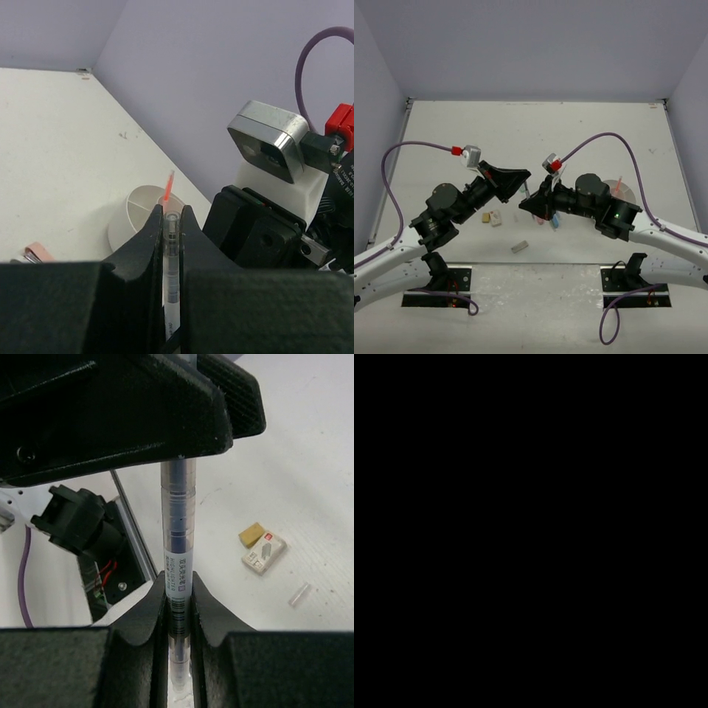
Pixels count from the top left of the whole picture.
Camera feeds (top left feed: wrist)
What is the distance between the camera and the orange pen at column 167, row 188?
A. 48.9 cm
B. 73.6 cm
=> A
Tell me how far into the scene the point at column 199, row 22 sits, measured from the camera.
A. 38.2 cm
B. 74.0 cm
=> B
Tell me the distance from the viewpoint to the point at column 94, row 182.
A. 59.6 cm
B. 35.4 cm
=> A
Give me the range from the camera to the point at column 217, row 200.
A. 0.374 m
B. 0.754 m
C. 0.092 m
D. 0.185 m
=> D
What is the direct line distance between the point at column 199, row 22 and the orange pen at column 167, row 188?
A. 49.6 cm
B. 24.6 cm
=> A
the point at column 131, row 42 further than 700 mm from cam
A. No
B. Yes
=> B
